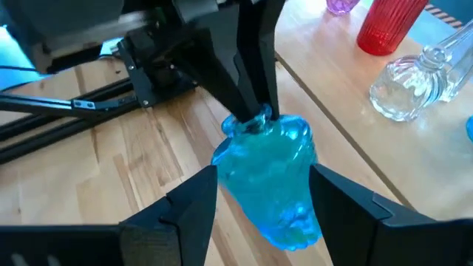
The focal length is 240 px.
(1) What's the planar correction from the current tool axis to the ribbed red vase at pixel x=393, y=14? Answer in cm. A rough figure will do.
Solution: 18 centimeters right, 9 centimeters up
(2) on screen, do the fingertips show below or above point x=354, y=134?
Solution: Below
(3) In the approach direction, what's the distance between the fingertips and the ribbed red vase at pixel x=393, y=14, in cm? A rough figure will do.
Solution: Roughly 24 centimeters
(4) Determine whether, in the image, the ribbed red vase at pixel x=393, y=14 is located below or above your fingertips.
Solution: Above
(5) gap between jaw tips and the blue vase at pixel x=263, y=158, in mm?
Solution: Roughly 27 millimeters
